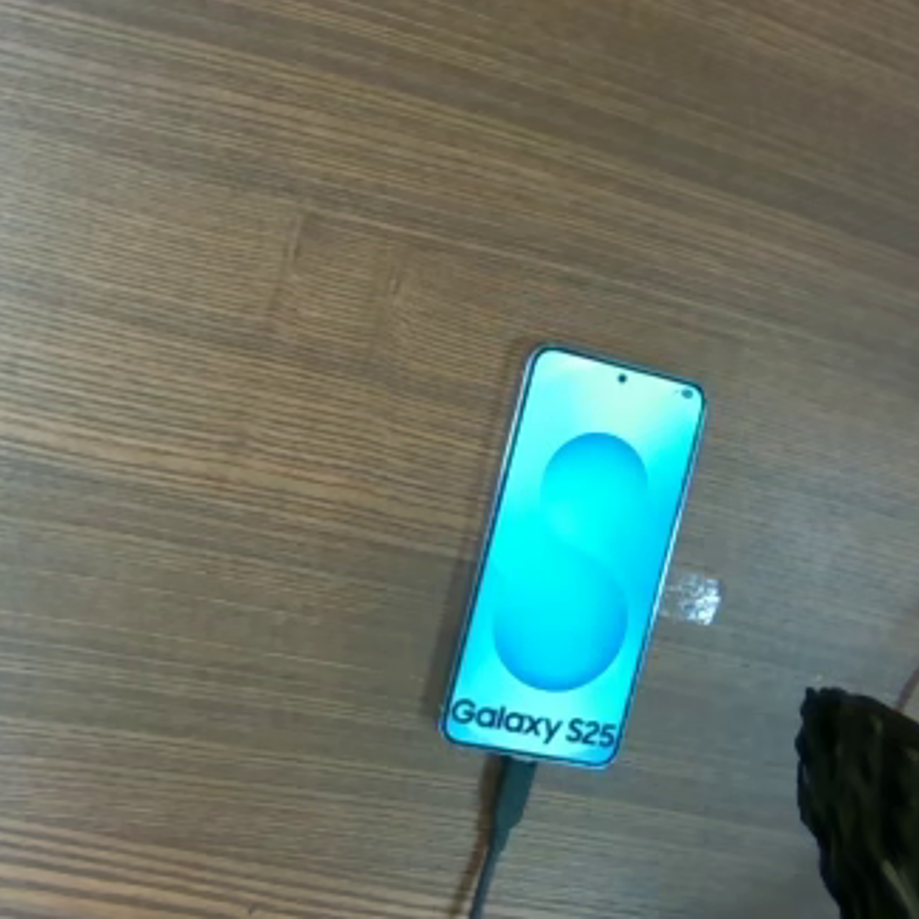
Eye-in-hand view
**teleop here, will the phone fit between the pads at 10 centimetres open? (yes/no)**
Yes.

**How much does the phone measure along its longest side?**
around 14.6 centimetres

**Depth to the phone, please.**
32.8 centimetres or so.

